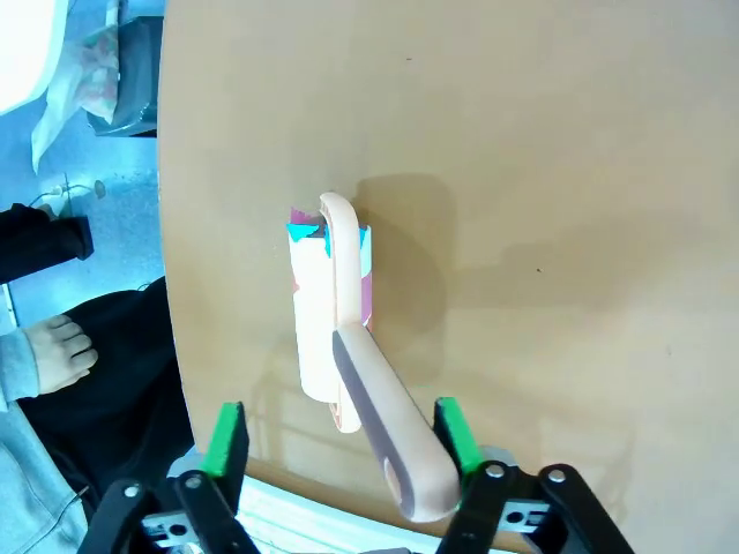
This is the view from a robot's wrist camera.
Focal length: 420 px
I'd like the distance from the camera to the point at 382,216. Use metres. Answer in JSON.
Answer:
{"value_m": 0.255}
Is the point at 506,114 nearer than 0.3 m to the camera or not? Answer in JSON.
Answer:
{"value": true}
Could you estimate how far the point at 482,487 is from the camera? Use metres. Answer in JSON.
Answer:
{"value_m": 0.096}
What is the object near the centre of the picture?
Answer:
It looks like a lint roller with a pale pink handle.
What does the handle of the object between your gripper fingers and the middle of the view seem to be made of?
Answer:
Plastic
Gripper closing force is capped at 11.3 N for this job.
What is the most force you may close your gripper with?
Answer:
I may close my gripper with at most 11.3 N.
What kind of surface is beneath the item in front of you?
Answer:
A plain tan tabletop
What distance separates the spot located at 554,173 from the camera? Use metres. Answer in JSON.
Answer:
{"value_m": 0.207}
